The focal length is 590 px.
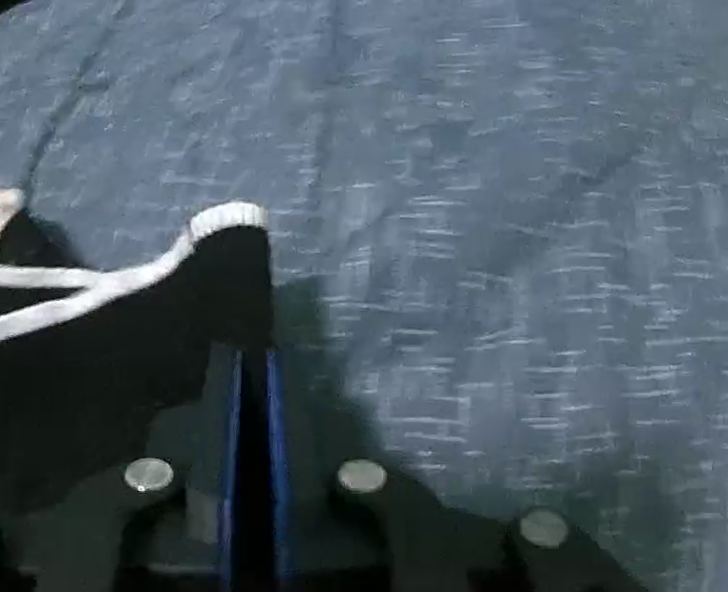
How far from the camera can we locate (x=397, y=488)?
0.271ft

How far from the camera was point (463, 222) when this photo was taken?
191mm

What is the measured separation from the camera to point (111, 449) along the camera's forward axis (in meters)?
0.145

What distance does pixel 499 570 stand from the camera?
0.073 m

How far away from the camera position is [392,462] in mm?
160

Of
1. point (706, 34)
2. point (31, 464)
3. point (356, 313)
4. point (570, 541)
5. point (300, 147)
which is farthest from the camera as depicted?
point (706, 34)

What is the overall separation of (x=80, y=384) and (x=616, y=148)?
0.662ft

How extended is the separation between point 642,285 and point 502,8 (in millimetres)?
146

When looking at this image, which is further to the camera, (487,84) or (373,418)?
(487,84)

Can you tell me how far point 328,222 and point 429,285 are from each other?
3.9cm

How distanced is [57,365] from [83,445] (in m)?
0.024

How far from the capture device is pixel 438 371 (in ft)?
0.561

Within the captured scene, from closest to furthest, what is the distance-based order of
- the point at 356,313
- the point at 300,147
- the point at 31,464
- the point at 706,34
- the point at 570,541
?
the point at 570,541 < the point at 31,464 < the point at 356,313 < the point at 300,147 < the point at 706,34

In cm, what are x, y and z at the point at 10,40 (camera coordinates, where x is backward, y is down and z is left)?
(-23.5, -12.6, 17.5)

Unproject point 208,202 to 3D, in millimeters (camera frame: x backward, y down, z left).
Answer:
(-193, -31, 53)

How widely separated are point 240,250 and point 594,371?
111 millimetres

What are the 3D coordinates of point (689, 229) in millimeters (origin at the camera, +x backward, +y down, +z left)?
(-192, -19, -121)

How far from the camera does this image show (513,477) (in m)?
0.158

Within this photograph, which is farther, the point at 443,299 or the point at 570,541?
the point at 443,299

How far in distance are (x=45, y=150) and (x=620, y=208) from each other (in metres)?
0.220

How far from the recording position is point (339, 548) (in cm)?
7.5

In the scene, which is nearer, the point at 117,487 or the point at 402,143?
the point at 117,487

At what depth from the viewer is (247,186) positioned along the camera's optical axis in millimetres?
196
